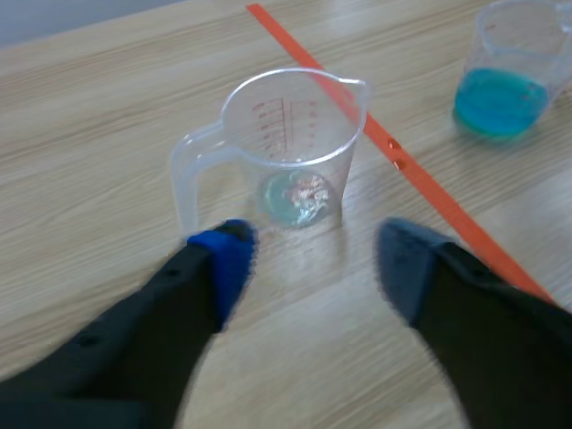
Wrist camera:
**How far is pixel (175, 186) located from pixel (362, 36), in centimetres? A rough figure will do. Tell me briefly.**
A straight line from pixel (175, 186) to pixel (362, 36) would be 31 cm long.

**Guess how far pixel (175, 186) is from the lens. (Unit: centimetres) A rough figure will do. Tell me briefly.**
The distance from the camera to pixel (175, 186) is 30 cm.

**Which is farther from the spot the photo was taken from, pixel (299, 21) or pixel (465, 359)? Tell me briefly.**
Between pixel (299, 21) and pixel (465, 359), the greater distance from the camera belongs to pixel (299, 21).

